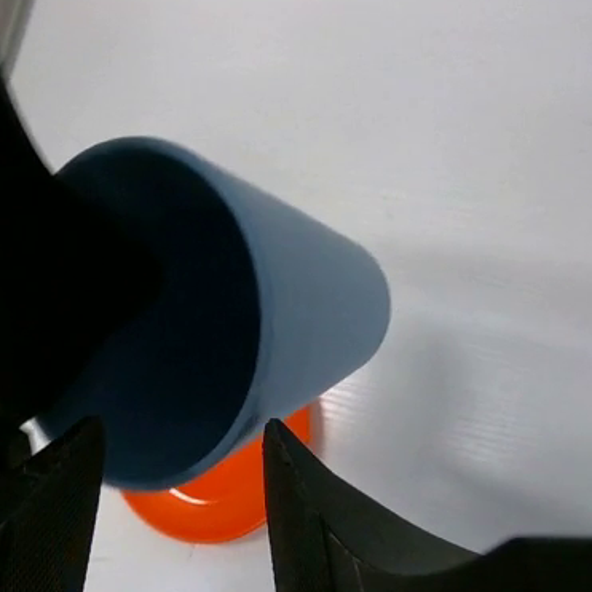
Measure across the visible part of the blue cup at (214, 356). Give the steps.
Real size ≈ 7.0 cm
Endpoints: (204, 470), (231, 175)
Size in pixels = sqrt((231 - 204)^2 + (470 - 175)^2) = 296 px
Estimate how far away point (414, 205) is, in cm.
39.2
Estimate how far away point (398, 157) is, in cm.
40.2
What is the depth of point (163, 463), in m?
0.169
